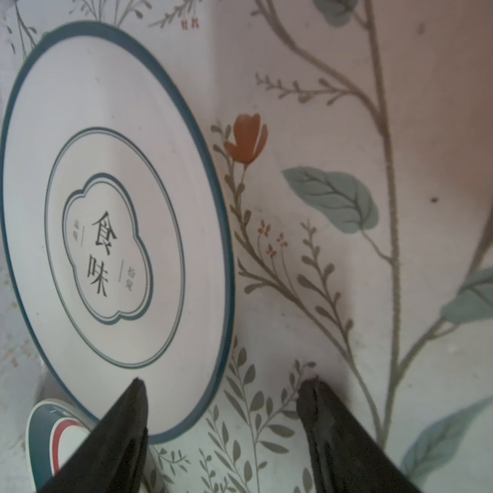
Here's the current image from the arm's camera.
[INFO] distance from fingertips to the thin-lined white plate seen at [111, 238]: 9 centimetres
